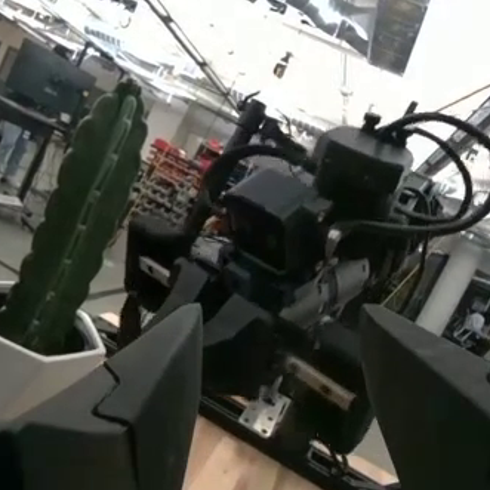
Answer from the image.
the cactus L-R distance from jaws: Left by 14 cm.
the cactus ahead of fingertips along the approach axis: 29 cm.
